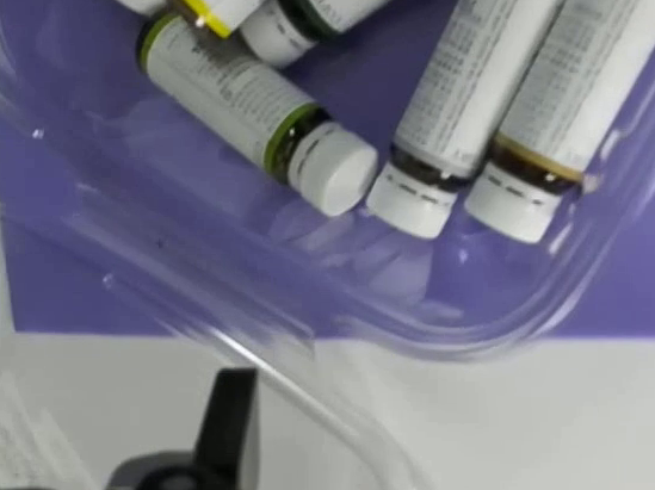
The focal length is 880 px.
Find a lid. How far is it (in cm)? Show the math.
Pixel: (412, 204)
Edge pixels: (373, 186), (446, 221)
Apparent span = sqrt((446 - 373)**2 + (221 - 186)**2) = 81 px
True span ~ 2.2 cm
Depth = focal length * true span / apparent span = 880 * 2.2 / 81 = 23.9 cm
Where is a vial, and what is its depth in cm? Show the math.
Pixel: (232, 91)
Edge pixels: (146, 25), (363, 193)
Apparent span = sqrt((363 - 146)**2 + (193 - 25)**2) = 274 px
True span ~ 8.1 cm
Depth = focal length * true span / apparent span = 880 * 8.1 / 274 = 26.0 cm
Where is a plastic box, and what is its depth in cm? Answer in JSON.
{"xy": [450, 297], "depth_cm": 25.8}
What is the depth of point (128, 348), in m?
0.307
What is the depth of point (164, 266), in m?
0.295
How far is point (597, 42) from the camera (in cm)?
20.7
